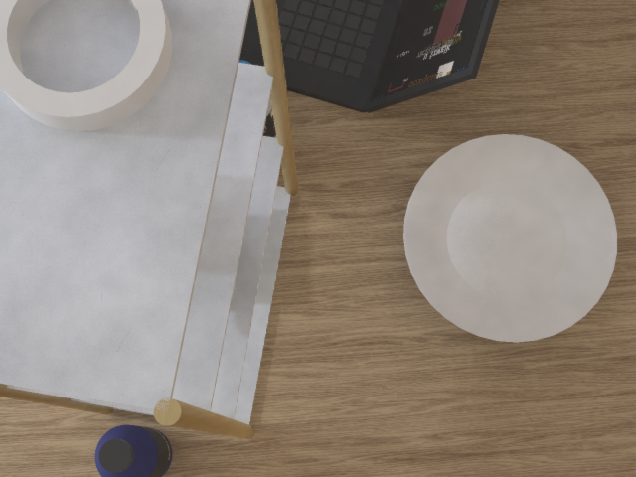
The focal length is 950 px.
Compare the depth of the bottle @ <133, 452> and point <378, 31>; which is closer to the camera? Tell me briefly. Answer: The nearer one is the bottle @ <133, 452>.
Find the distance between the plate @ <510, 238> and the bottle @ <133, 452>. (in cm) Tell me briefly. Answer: About 47.3 cm apart.
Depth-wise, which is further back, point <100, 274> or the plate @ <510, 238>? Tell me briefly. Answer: The plate @ <510, 238> is further away.
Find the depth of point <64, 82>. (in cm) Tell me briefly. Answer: The camera is 55.8 cm from point <64, 82>.
